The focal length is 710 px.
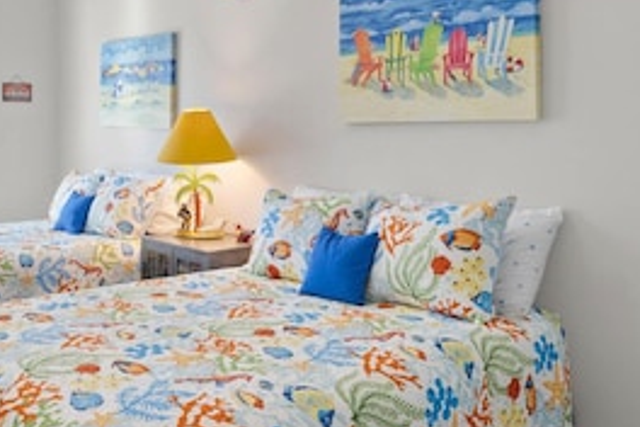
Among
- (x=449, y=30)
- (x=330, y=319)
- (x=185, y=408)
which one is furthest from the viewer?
(x=449, y=30)

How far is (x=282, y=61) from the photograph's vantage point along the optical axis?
3510mm

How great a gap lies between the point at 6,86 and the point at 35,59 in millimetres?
313

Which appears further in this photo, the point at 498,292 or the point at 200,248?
the point at 200,248

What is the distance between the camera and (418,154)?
300 centimetres

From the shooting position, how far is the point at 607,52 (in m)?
2.49

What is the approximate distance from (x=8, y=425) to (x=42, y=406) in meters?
0.08

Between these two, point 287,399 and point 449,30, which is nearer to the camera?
point 287,399

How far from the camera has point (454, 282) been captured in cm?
242

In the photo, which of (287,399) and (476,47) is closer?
(287,399)

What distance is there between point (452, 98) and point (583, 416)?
1.17m

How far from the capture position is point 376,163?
10.3 feet

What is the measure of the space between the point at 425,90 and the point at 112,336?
5.11 ft

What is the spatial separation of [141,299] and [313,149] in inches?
49.2

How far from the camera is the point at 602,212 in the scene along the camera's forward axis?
256 cm

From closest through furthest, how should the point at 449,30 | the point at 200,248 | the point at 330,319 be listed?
the point at 330,319 → the point at 449,30 → the point at 200,248

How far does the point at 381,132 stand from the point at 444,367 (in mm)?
1276

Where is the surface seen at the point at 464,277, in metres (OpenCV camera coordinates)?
(0.44, 0.19, 2.42)

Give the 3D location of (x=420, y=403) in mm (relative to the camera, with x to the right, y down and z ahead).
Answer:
(236, 472, 1961)

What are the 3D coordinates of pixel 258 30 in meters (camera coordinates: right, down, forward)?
(-0.33, -0.96, 3.62)

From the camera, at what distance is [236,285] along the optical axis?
2.77 metres

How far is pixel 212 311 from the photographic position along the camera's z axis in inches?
93.7

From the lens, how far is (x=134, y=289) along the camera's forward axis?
103 inches
